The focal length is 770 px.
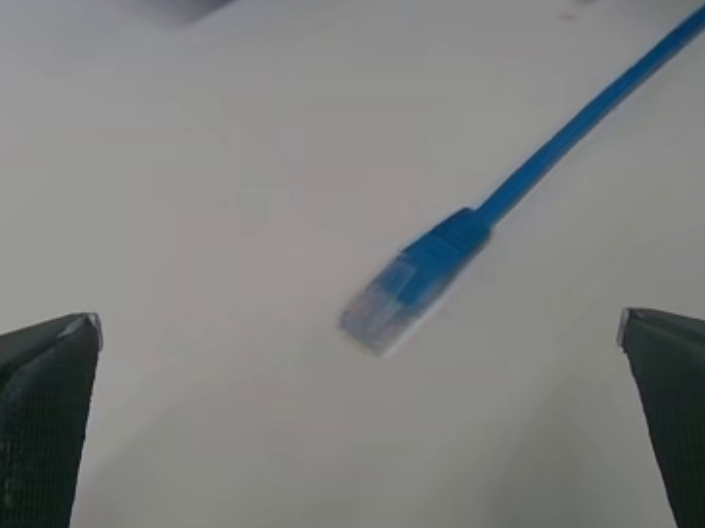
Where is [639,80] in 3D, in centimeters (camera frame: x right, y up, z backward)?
(7.6, 4.9, -20.9)

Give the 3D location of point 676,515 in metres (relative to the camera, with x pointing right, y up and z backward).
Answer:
(0.038, -0.029, -0.091)

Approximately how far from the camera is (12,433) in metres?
0.070

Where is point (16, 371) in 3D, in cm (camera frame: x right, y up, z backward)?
(-3.3, -1.1, -7.4)

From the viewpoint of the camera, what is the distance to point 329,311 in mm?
161

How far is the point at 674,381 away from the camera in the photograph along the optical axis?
0.299 ft

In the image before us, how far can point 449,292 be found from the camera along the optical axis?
16.5 cm

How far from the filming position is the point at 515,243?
0.568 ft

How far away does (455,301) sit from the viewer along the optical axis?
6.43 inches

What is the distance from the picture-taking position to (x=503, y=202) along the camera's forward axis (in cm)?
18.0

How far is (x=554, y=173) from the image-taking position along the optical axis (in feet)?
0.612

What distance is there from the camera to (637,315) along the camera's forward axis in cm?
10.2
